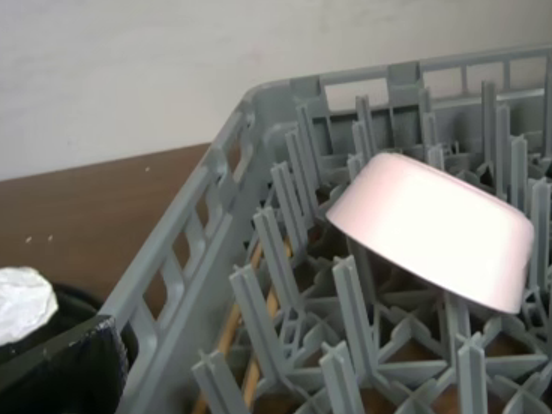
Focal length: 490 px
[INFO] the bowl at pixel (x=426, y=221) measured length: 10.2 cm
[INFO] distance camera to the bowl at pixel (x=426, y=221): 24.0 cm
